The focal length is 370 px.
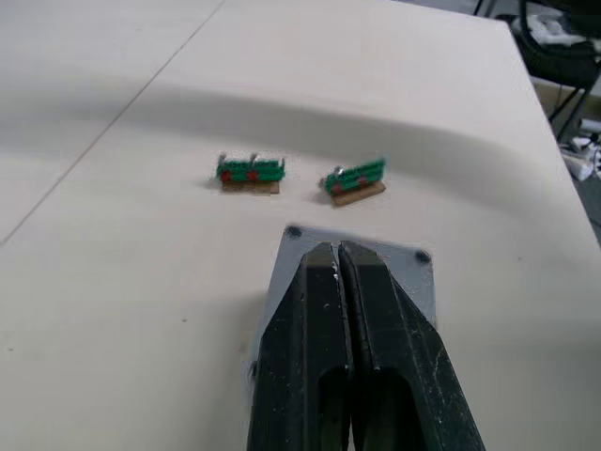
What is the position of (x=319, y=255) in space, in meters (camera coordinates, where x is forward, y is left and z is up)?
(0.081, -0.004, -0.007)

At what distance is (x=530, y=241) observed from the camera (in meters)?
0.256

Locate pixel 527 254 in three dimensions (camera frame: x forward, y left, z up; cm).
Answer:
(24.7, -15.3, -2.0)

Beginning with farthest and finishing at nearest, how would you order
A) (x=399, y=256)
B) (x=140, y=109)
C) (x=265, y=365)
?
(x=140, y=109)
(x=399, y=256)
(x=265, y=365)

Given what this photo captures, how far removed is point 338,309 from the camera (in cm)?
6.6

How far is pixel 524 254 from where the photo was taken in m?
0.247

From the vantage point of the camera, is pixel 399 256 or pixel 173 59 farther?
pixel 173 59

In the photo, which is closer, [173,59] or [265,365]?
[265,365]

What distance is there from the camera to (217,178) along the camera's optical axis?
272 mm

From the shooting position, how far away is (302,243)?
16.4 centimetres

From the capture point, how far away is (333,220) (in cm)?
25.1

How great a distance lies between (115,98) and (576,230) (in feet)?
1.305

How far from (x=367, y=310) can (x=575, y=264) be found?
25.5cm

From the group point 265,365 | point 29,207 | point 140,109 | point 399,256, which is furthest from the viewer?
point 140,109

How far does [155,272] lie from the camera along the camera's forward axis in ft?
0.709

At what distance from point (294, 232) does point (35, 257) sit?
162 millimetres

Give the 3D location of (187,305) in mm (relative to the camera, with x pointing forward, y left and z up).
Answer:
(202, 62, -44)

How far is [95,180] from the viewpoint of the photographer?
0.263 m

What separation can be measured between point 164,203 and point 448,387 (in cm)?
23.2

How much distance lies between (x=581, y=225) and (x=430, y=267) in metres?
0.195

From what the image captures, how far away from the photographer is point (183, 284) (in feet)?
0.694

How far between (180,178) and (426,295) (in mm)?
194

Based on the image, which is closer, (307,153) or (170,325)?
(170,325)
